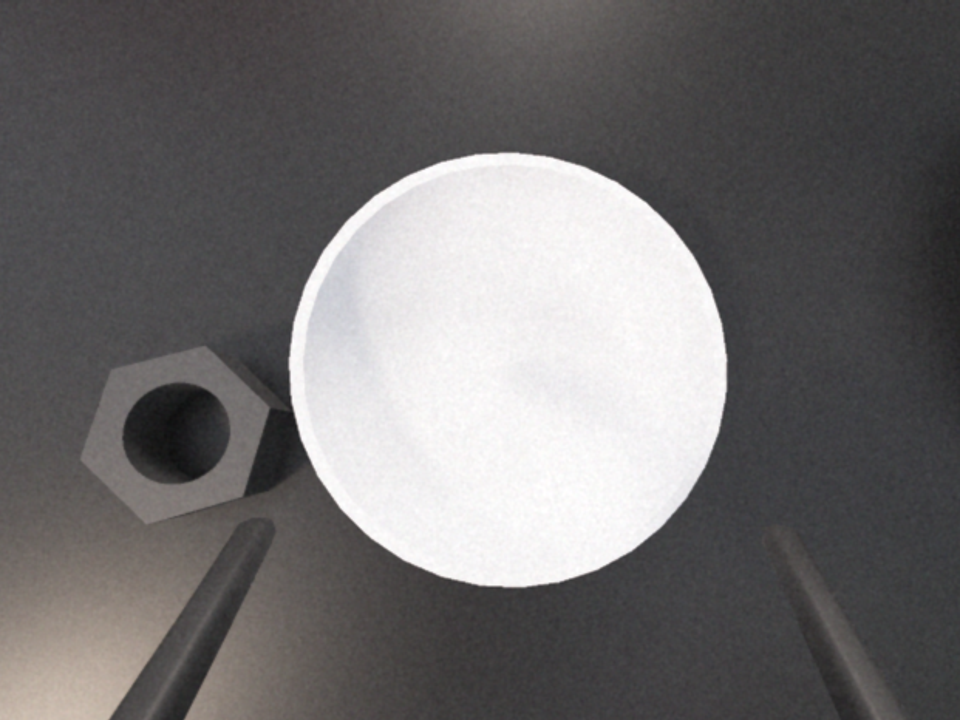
State the up/down offset of the spot at (450, 558) from the gripper's pointing line in the gripper's own frame.
1. up 3.9 cm
2. down 3.9 cm
Answer: 2
Do I correct left or right to get aligned with the nut located at (144, 419)?
1. right
2. left
Answer: 2
What direction, left or right, puts the gripper in line with the spot at (183, 37)?
1. right
2. left
Answer: 2
From the tips of the fingers, how far is it to the bowl located at (507, 370)?
1. 8.0 cm
2. 19.0 cm
3. 12.3 cm
4. 5.1 cm
Answer: 1
How far must you still advance to be level with the nut located at (144, 419)?
1. 1.5 cm
2. 5.5 cm
3. 0.8 cm
4. 2.9 cm
Answer: 2
The spot at (450, 558) - right of the hand or not?
1. No
2. Yes
Answer: 1
How far apart sideways are the gripper tips and the spot at (138, 260), and in what direction?
1. right 10.9 cm
2. left 10.9 cm
Answer: 2
